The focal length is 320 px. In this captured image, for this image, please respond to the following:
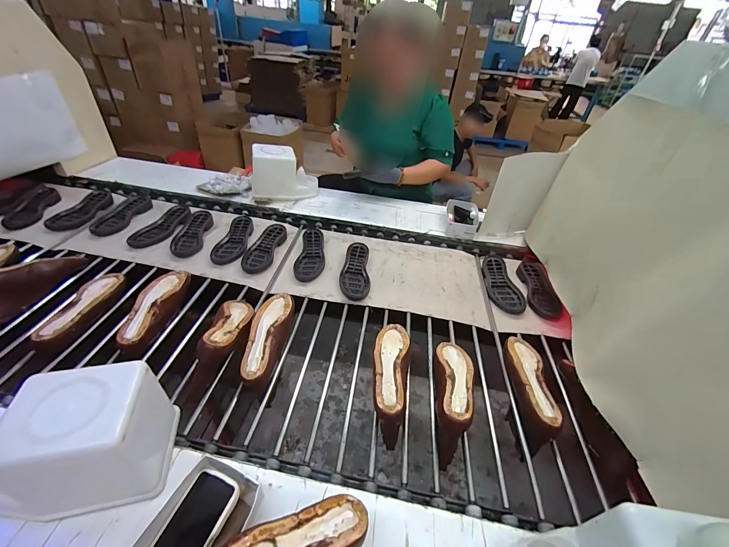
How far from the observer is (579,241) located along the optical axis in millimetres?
851

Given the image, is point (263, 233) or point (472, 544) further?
point (263, 233)

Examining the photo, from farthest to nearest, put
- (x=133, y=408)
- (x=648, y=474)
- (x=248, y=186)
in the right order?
(x=248, y=186)
(x=648, y=474)
(x=133, y=408)

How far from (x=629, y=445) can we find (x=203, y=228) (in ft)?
4.086

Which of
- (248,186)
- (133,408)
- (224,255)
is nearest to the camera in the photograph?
(133,408)

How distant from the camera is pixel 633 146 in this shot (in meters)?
0.730

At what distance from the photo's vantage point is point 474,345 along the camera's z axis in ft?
2.686

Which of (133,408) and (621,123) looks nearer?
(133,408)

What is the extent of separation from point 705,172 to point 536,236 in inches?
20.55

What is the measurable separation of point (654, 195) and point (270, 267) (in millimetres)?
961

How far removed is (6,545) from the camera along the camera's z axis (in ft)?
1.397

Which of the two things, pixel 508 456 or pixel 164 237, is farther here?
pixel 164 237

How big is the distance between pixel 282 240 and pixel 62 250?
0.673 m

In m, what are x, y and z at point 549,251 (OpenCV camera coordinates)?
(0.568, -0.069, 0.977)

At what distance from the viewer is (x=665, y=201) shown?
623mm

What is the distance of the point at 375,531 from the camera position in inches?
18.35

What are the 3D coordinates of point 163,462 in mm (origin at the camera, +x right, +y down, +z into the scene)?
(-320, 301, 507)

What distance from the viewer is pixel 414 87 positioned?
127.3 centimetres

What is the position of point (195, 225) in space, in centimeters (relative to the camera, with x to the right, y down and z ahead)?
(-58.9, -16.7, 111.1)

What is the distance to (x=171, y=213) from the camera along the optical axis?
1.157 m

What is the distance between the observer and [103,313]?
2.536 ft

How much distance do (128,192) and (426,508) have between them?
152.9 centimetres

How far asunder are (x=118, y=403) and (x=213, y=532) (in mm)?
212
